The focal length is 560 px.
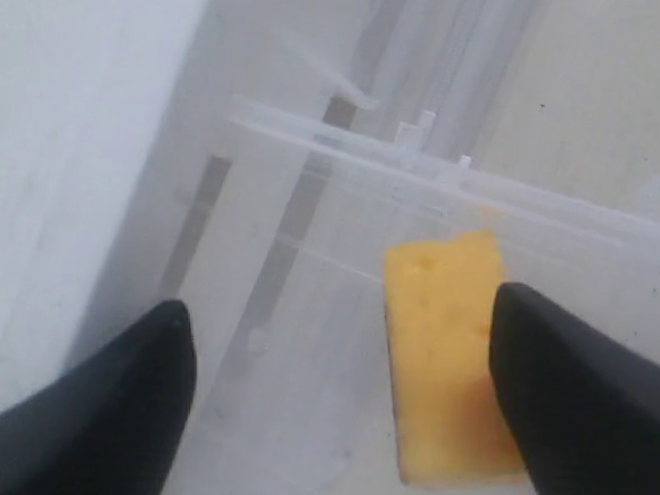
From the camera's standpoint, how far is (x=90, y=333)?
12.4 cm

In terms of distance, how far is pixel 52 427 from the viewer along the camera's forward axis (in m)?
0.07

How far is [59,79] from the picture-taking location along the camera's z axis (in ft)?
0.46

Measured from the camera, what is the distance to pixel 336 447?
338 millimetres

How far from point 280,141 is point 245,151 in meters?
0.02

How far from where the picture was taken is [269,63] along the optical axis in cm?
14.8

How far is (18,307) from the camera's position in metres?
0.13

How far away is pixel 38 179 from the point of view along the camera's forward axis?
0.443 feet

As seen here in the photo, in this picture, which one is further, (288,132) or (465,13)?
(465,13)

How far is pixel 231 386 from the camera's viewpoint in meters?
0.23

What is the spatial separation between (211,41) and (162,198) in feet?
0.12

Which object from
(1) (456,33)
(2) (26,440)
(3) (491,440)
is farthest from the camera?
(1) (456,33)

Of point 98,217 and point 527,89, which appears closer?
point 98,217

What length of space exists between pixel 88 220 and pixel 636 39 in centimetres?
30.4

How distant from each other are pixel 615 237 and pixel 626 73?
91mm

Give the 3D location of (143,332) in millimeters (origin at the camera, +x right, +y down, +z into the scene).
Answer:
(-34, 15, 103)

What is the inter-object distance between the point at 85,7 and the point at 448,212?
23.4 cm

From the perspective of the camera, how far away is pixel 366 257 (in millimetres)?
275

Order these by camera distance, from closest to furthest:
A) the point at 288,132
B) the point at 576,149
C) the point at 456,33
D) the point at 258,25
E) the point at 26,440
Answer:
1. the point at 26,440
2. the point at 258,25
3. the point at 288,132
4. the point at 456,33
5. the point at 576,149

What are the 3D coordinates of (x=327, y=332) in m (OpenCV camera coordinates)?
(-0.001, 0.042, 0.277)

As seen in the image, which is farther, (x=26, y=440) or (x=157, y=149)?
(x=157, y=149)

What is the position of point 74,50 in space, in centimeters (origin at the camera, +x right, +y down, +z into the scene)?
(-6.3, -4.9, 13.8)
